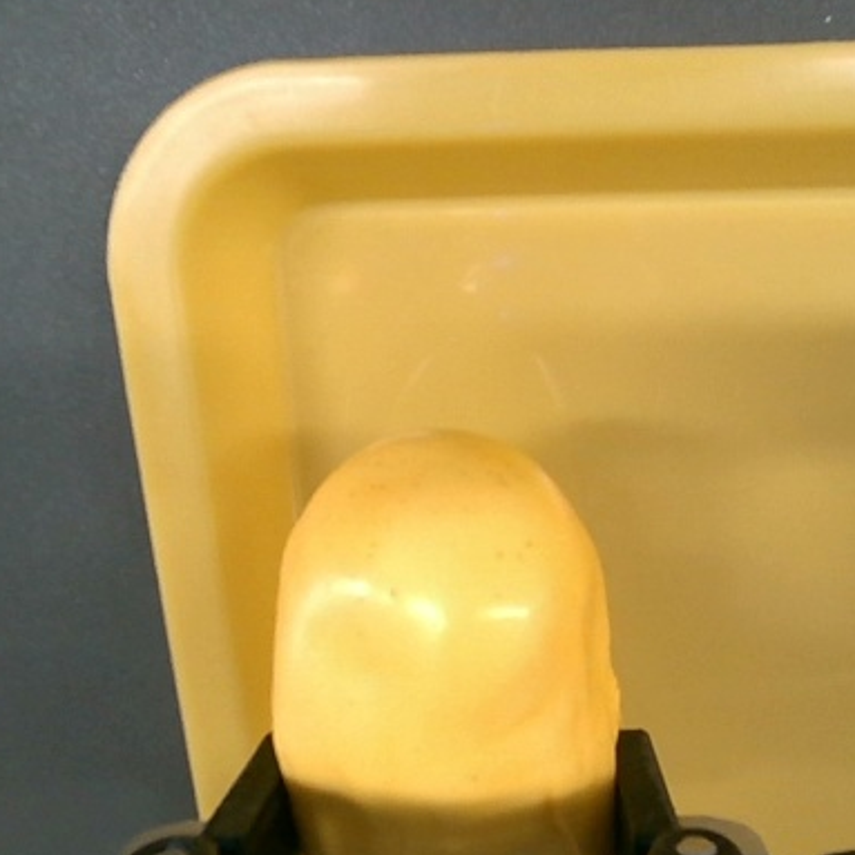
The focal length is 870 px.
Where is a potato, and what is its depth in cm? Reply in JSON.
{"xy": [445, 664], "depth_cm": 12.9}
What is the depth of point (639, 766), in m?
0.142
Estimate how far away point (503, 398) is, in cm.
19.7
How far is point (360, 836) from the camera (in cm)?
13.9
